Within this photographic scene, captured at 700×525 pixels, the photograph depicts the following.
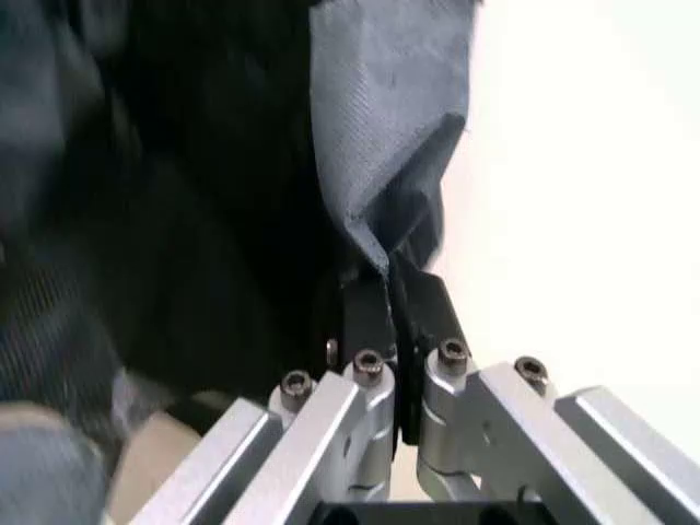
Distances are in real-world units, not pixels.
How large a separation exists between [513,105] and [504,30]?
4.5cm

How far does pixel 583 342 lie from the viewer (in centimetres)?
36.1

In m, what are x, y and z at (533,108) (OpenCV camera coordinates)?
(0.157, -0.098, 0.295)

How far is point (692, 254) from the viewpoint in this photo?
1.127ft

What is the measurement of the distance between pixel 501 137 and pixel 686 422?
1.150 feet

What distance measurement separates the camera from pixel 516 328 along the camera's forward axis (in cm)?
34.9

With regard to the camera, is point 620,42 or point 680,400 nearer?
point 620,42

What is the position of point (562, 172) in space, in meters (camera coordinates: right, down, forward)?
(0.192, -0.061, 0.312)

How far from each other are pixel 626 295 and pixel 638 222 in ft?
0.186

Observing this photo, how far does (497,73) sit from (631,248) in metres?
0.192

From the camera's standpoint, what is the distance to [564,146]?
30.6cm

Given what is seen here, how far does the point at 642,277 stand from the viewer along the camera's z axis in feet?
1.136

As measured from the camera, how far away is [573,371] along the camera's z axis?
369mm

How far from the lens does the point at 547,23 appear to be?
0.279 meters

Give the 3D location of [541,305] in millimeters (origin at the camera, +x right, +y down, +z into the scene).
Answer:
(192, 30, 345)

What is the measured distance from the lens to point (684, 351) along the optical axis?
37.4 centimetres

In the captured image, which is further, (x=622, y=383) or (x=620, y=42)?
(x=622, y=383)

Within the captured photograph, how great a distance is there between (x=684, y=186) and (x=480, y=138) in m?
0.203

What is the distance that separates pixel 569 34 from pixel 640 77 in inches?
2.87

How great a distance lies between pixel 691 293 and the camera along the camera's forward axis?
0.356m

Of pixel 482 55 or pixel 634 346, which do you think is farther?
pixel 634 346
